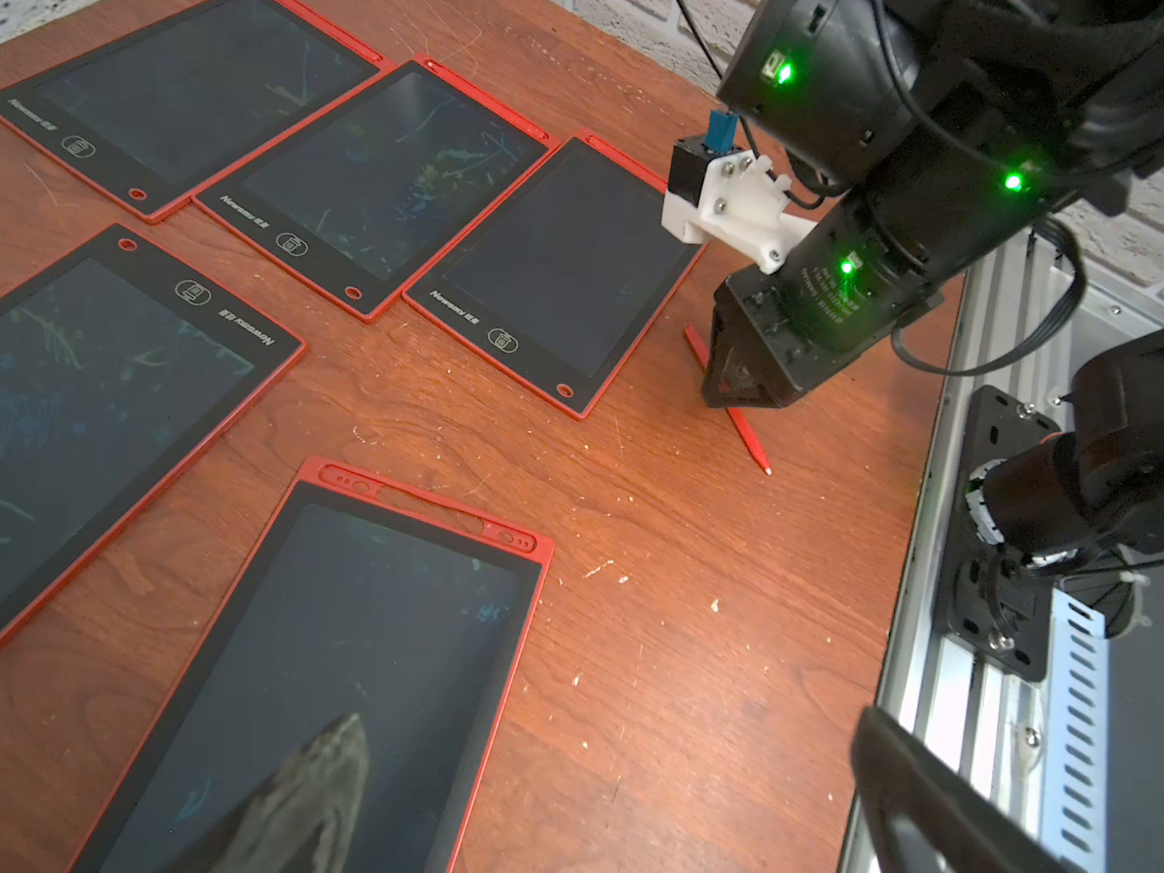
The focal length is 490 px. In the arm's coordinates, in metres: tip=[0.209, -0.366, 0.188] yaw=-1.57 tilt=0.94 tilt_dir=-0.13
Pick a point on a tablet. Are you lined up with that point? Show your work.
Tablet: at (552, 273)
Going straight down, the gripper lands at: (555, 713)
Error right in the image ≈ -0.017 m
Error up in the image ≈ 0.258 m
Image right, in the arm's axes = (cos(yaw), sin(yaw)) = (cos(-1.57), sin(-1.57)) = (0.001, -1.000)
Image up, in the arm's axes = (-sin(yaw), cos(yaw)) = (1.000, 0.001)
Move = error right × image right + error up × image up = -0.017 × (0.001, -1.000) + 0.258 × (1.000, 0.001) = (0.258, 0.017) m
New position = tip + move = (0.209, -0.366) + (0.258, 0.017) = (0.467, -0.349) m
Length of the move = √(0.258² + 0.017²) = 0.259 m
Lined up (within 0.02 m)? 0.259 ≥ 0.02, so no
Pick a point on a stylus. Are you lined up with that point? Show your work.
Stylus: at (747, 441)
Going straight down, the gripper lands at: (555, 713)
Error right in the image ≈ 0.117 m
Error up in the image ≈ 0.149 m
Image right, in the arm's axes = (cos(yaw), sin(yaw)) = (cos(-1.57), sin(-1.57)) = (0.001, -1.000)
Image up, in the arm's axes = (-sin(yaw), cos(yaw)) = (1.000, 0.001)
Move = error right × image right + error up × image up = 0.117 × (0.001, -1.000) + 0.149 × (1.000, 0.001) = (0.149, -0.117) m
New position = tip + move = (0.209, -0.366) + (0.149, -0.117) = (0.358, -0.483) m
Length of the move = √(0.149² + (-0.117)²) = 0.189 m
Lined up (within 0.02 m)? 0.189 ≥ 0.02, so no
